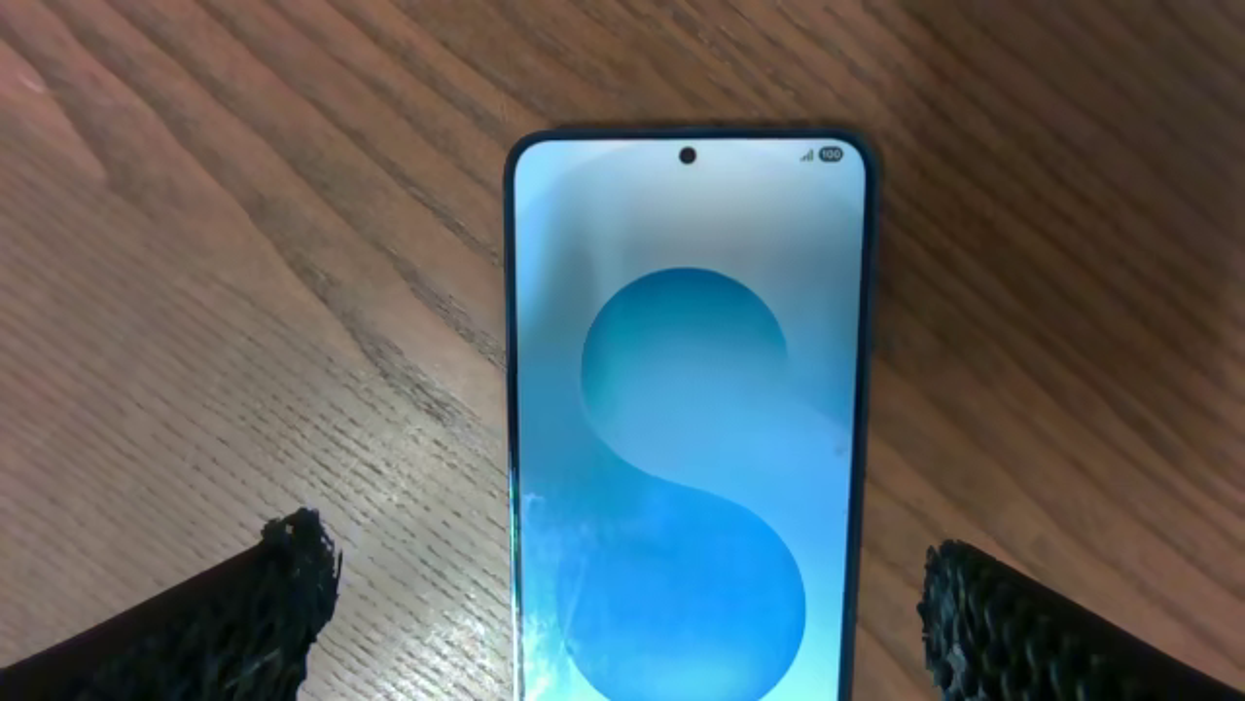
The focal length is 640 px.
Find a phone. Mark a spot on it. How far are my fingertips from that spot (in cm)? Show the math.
Where the fingertips would meet: pixel (621, 574), depth ≈ 9.5 cm
Phone: pixel (689, 232), depth ≈ 12.6 cm
Forward = object depth − fingertip depth = 12.6 − 9.5 = 3.1 cm
Right of the fingertips ≈ 1.3 cm
Down from the fingertips ≈ -5.7 cm
Straight-line distance = √(forward² + right² + down²) = √(3.1² + 1.3² + (-5.7)²) = 6.6 cm
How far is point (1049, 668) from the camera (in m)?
0.071
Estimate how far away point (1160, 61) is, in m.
0.131
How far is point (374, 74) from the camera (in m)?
0.137
